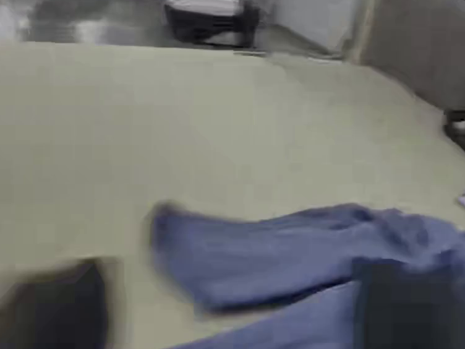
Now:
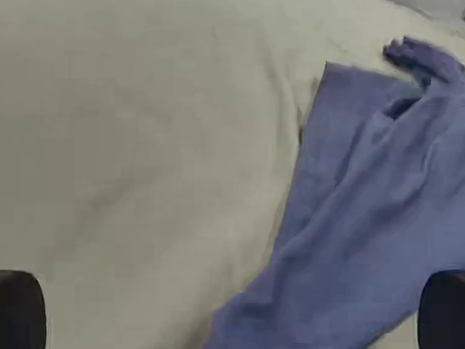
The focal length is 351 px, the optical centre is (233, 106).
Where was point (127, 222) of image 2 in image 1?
out of view
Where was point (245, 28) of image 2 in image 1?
[16, 193]
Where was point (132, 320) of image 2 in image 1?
out of view
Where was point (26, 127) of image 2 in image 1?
out of view
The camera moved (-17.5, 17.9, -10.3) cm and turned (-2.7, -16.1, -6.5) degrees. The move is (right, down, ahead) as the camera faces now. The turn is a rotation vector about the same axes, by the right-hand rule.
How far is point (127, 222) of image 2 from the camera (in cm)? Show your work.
In image 1: out of view, so can't triangulate
Depth ≈ 19.9 cm
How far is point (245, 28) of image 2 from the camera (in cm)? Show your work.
In image 1: (16, 193)
Lens distortion: too large to triangulate
Depth ≈ 52.3 cm
